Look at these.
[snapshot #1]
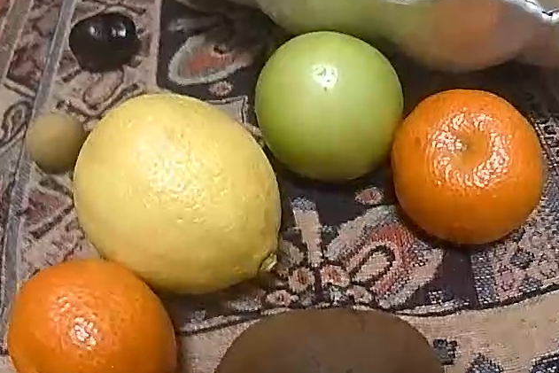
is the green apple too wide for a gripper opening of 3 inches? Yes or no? no
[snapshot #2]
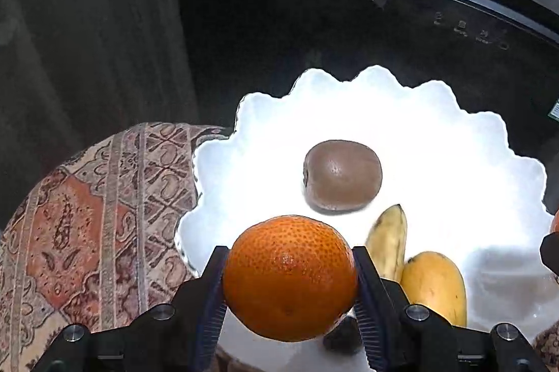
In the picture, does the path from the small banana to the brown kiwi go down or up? up
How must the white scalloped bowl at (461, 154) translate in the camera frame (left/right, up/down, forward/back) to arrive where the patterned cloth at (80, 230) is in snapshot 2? left by 13.8 inches, down by 2.7 inches, back by 0.7 inches
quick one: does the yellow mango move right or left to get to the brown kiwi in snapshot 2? left
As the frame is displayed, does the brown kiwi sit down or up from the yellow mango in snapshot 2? up
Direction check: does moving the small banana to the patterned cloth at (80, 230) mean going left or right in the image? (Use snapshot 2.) left
